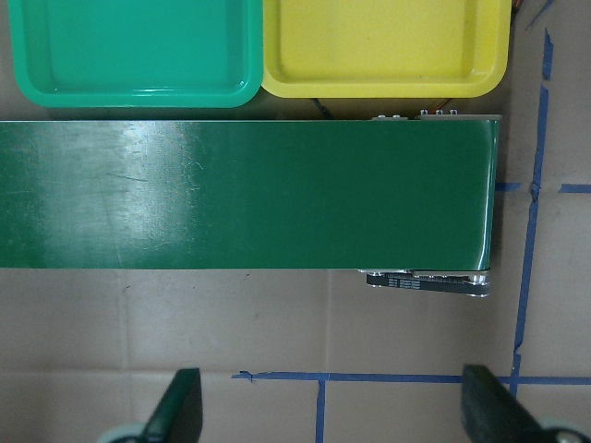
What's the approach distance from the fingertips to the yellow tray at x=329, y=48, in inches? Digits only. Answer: 12.8
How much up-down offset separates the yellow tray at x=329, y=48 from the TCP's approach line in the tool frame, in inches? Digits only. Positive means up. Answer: 8.6
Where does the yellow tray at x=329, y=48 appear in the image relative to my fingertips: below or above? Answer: above
